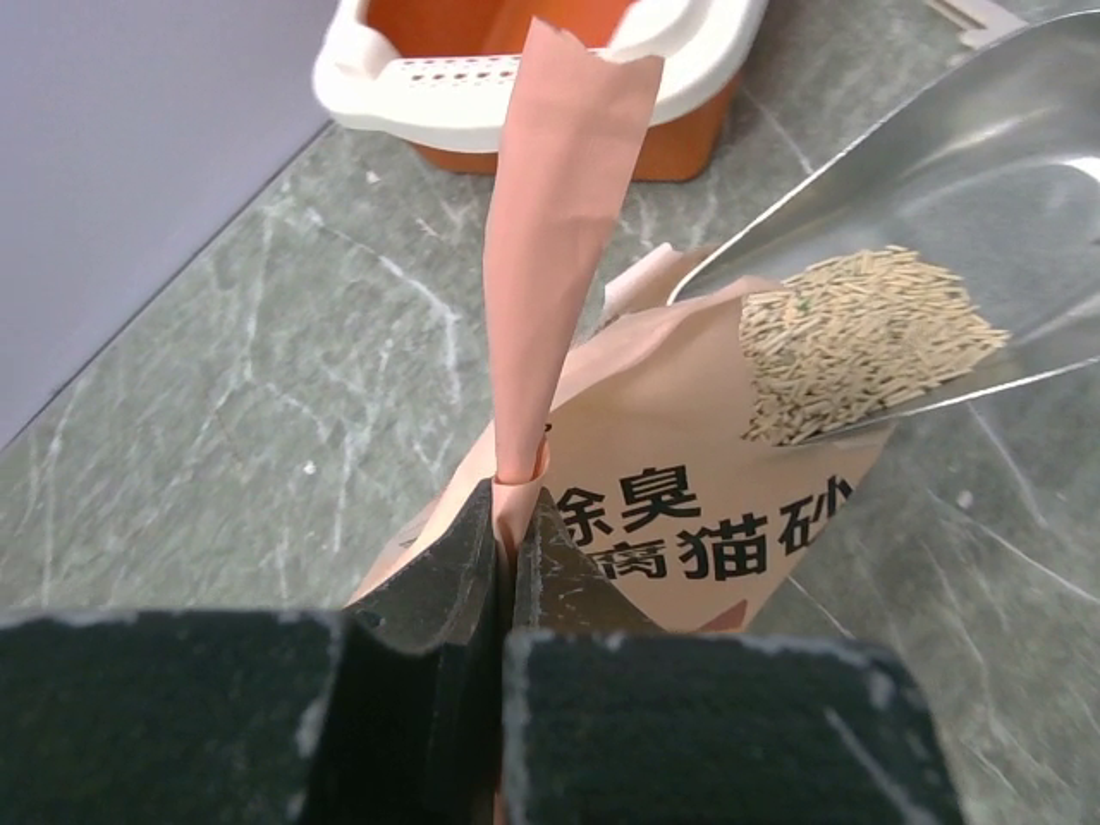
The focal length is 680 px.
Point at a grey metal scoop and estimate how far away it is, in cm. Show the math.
Position in the image: (980, 176)
Edges: (868, 133), (1049, 375)
Span in pixels = √((1049 − 868)² + (375 − 133)²) = 302 px
Physical span ≈ 8.0 cm
Depth = focal length × physical span / span in pixels = 680 × 8.0 / 302 = 18.0 cm
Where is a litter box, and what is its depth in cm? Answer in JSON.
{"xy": [415, 69], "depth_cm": 41.2}
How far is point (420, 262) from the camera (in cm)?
50.5
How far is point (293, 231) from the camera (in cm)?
57.6
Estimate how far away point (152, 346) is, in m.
0.59
